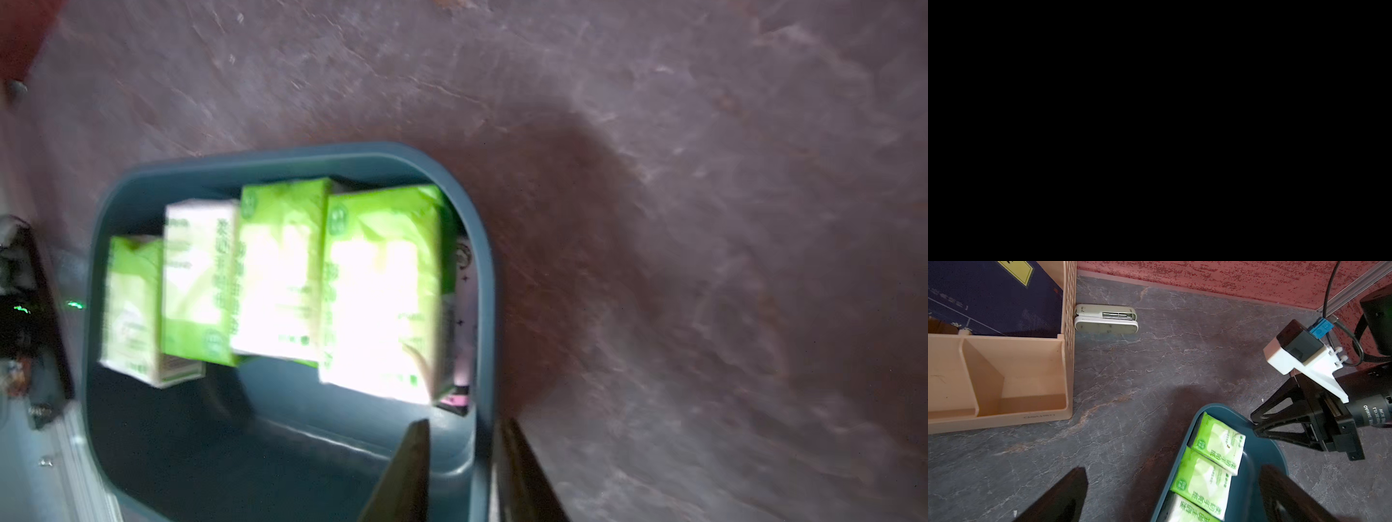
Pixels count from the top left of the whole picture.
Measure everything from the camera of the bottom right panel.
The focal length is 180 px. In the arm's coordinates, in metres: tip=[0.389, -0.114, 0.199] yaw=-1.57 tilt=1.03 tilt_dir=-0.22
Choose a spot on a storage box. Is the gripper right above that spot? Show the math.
Storage box: pixel (1252, 463)
Spot straight below the gripper: (1126, 480)
Error right in the image ≈ 0.206 m
Error up in the image ≈ 0.023 m
Image right, in the arm's axes = (cos(yaw), sin(yaw)) = (cos(-1.57), sin(-1.57)) = (0.001, -1.000)
Image up, in the arm's axes = (-sin(yaw), cos(yaw)) = (1.000, 0.001)
Move = error right · image right + error up · image up = 0.206 · (0.001, -1.000) + 0.023 · (1.000, 0.001) = (0.023, -0.206) m
Target = tip + move = (0.389, -0.114) + (0.023, -0.206) = (0.412, -0.320) m
Distance to move = √(0.023² + (-0.206)²) = 0.207 m
Lined up (within 0.02 m)? 0.207 ≥ 0.02, so no
